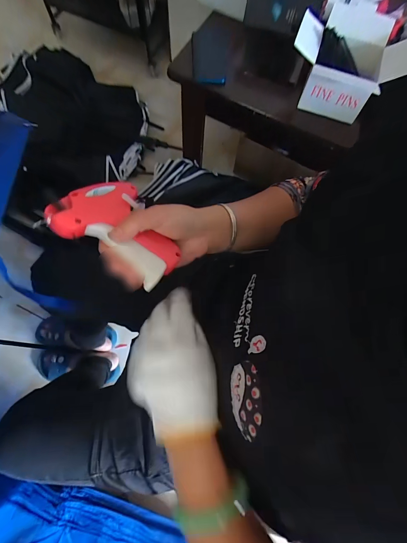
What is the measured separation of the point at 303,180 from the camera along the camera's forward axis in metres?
0.408

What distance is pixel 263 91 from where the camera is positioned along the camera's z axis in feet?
2.446

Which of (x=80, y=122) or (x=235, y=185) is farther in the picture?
(x=80, y=122)

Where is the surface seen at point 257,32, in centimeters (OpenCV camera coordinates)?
(12.2, -53.5, 66.5)

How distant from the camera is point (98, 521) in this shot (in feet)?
1.876

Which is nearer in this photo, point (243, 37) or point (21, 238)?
point (243, 37)

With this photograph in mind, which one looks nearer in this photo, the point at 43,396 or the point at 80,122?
the point at 43,396

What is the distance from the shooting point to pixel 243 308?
27.6 cm

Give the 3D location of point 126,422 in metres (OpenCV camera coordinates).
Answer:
(-0.119, 0.234, 0.426)

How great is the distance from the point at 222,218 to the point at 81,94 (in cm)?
106.5

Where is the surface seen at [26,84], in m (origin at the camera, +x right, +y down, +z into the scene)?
(-0.659, -0.696, 1.101)

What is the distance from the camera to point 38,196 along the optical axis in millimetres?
1068

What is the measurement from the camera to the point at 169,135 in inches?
49.78

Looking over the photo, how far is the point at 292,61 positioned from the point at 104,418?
0.882 m

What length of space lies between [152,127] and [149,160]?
19.2 cm

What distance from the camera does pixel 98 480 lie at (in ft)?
1.308

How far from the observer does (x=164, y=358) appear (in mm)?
271

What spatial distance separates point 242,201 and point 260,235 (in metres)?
0.055

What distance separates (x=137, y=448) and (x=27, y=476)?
0.164 meters

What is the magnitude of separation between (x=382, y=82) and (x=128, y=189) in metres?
0.542

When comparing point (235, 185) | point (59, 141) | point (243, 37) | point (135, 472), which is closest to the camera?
point (135, 472)

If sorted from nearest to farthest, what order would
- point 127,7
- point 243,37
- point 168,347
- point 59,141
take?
point 168,347, point 243,37, point 59,141, point 127,7

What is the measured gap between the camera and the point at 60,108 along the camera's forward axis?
3.477 feet
